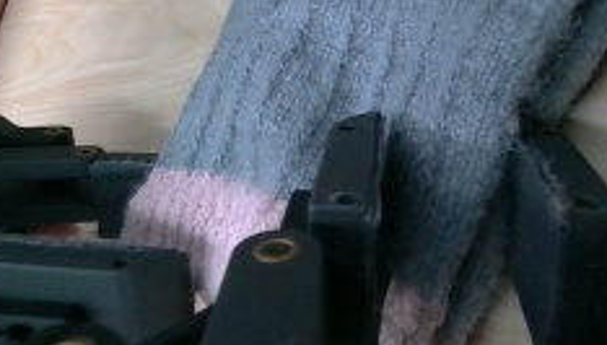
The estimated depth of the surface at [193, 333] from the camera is 0.065 m.
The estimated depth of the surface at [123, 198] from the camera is 0.157 m.
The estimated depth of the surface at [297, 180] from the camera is 0.106 m.
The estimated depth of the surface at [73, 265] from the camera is 0.100 m.
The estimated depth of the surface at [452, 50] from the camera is 0.098 m.
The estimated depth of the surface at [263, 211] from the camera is 0.109 m.
